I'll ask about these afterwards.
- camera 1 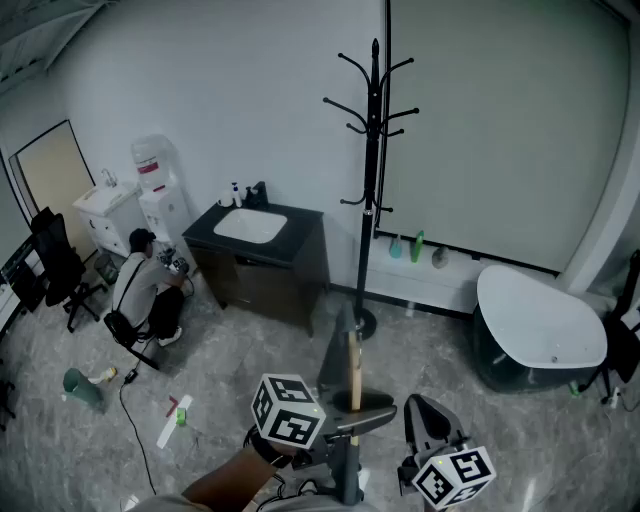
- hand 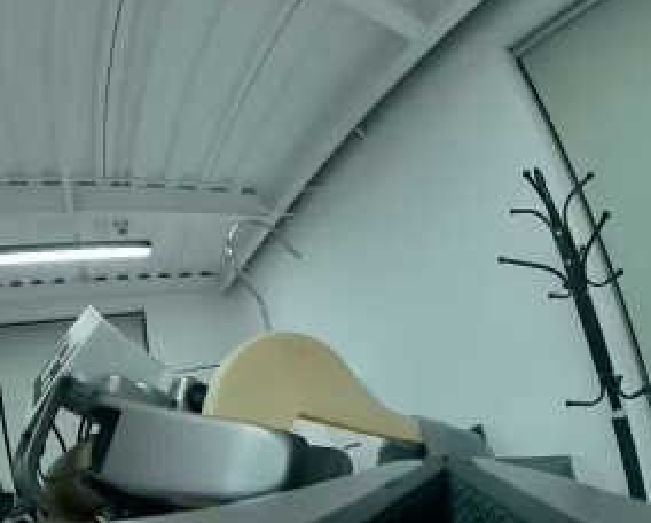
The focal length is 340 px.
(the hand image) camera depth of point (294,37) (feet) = 5
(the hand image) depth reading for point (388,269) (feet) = 6
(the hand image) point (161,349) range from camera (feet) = 13
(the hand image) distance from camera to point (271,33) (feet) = 5
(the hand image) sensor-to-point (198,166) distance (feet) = 8
